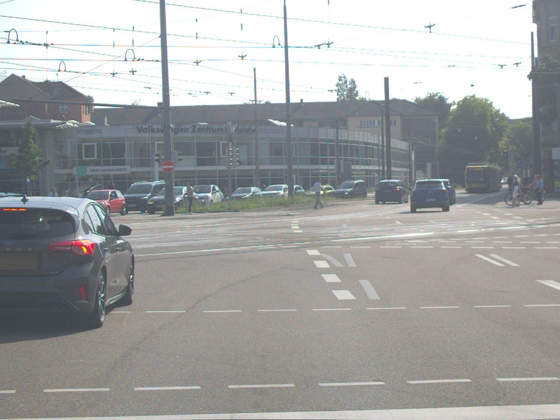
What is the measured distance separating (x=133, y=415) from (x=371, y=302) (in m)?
8.60

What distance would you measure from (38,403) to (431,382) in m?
3.06

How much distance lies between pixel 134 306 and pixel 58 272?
3266mm

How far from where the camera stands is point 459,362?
10.5 m

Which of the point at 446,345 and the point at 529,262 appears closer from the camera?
the point at 446,345

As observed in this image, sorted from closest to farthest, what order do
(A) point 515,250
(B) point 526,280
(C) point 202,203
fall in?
(B) point 526,280 → (A) point 515,250 → (C) point 202,203

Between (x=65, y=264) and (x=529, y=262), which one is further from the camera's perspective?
(x=529, y=262)

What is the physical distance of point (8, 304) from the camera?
11.9 meters

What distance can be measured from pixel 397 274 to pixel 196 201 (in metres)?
43.6

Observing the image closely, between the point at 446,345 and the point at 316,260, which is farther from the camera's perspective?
the point at 316,260

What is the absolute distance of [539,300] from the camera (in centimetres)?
1669

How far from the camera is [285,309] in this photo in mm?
15434

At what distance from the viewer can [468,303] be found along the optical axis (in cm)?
1620

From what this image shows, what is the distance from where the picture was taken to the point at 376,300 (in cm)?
1639

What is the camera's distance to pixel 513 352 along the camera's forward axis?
37.3 ft

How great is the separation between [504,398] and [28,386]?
11.9 ft

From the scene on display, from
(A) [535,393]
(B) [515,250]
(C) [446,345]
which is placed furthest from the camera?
(B) [515,250]

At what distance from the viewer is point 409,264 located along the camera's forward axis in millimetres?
22942

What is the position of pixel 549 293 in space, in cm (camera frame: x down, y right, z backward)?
(120, 392, -1753)

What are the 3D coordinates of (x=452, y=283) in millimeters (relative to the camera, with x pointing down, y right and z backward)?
(1163, 2752, -19237)

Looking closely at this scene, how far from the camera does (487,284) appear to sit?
62.3 feet

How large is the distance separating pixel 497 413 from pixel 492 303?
26.3ft

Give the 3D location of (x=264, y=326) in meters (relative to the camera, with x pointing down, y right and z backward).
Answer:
(1.29, -0.18, -13.45)
